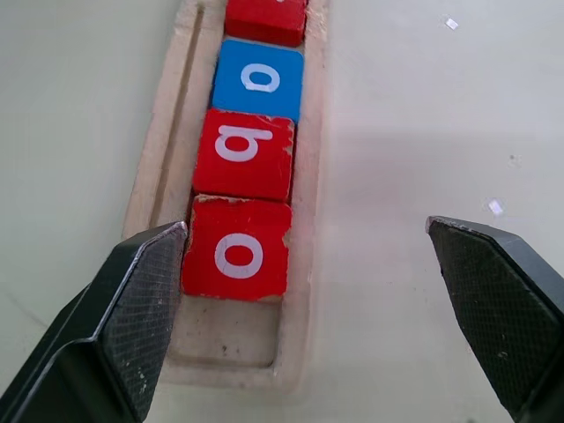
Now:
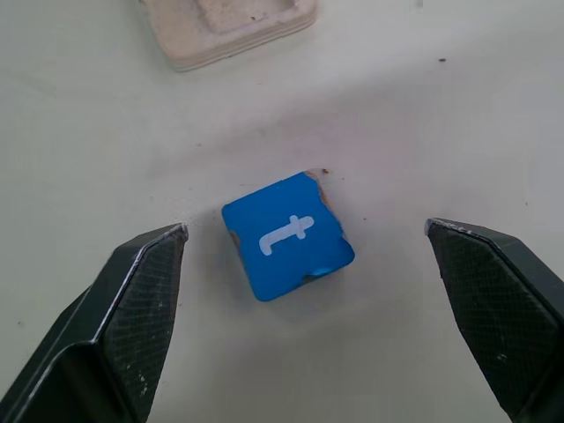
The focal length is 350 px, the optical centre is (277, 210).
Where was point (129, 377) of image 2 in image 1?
on the gripper
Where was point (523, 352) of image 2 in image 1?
on the gripper
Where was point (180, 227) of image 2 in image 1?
on the gripper
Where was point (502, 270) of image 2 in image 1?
on the gripper
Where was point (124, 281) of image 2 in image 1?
on the gripper
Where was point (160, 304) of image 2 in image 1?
on the gripper
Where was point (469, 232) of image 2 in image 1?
on the gripper
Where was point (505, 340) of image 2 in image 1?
on the gripper
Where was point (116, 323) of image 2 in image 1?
on the gripper
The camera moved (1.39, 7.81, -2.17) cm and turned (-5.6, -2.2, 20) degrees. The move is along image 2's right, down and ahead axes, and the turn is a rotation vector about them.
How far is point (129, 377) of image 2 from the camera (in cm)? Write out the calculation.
Match in image 1: it moves with the camera, so can't triangulate
Depth by eye ≈ 6.3 cm
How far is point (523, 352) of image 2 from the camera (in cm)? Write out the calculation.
Match in image 1: it moves with the camera, so can't triangulate
Depth by eye ≈ 6.4 cm
